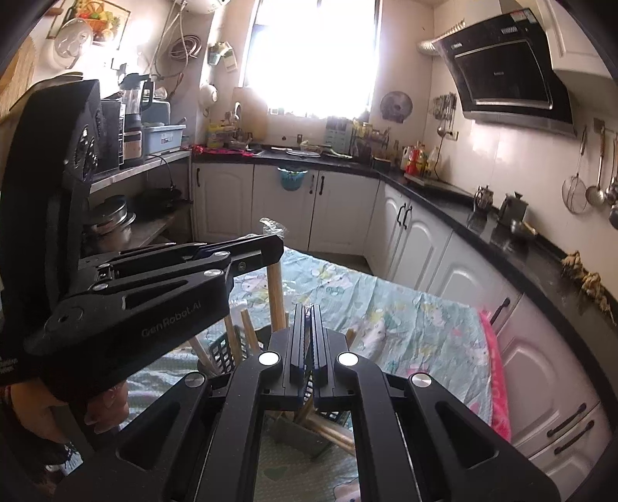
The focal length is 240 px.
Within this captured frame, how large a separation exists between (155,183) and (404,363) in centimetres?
178.7

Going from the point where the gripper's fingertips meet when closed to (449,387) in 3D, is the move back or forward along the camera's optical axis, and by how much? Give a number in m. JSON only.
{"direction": "forward", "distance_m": 0.203}

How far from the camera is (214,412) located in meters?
0.06

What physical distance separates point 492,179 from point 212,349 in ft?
5.10

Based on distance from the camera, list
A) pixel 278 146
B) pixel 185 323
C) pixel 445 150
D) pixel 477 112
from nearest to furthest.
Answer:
pixel 185 323, pixel 477 112, pixel 445 150, pixel 278 146

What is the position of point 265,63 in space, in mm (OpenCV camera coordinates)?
(-363, -1649, 1545)

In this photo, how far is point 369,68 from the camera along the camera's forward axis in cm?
157.7

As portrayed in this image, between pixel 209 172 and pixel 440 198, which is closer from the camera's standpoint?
pixel 440 198

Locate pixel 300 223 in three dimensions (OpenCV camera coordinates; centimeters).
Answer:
(-4.3, -20.4, 161.5)

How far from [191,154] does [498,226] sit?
5.788 feet

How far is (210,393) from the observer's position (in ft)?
0.21

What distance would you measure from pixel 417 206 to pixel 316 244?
32.78 inches

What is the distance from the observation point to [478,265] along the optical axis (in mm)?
607

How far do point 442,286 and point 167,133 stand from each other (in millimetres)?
1556

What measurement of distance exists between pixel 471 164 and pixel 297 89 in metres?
1.50

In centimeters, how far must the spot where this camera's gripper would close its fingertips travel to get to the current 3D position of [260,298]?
40.7

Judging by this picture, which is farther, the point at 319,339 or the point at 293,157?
the point at 293,157

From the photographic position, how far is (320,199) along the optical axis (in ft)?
5.04

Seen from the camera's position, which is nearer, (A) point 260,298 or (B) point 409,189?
(A) point 260,298

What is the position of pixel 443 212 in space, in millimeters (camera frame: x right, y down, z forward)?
(522, -157, 792)

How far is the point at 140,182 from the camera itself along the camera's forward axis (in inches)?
51.08

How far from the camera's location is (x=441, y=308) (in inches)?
21.28

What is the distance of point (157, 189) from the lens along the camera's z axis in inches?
54.09

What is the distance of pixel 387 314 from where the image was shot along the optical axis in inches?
19.82

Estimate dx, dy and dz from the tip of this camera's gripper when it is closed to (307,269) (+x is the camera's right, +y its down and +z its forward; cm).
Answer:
(0.0, 0.6, 51.6)

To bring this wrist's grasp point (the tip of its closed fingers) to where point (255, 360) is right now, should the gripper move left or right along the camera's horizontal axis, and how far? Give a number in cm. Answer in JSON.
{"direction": "left", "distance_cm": 1.9}

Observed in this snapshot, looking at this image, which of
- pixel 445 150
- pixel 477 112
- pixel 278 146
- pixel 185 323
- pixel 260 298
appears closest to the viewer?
pixel 185 323
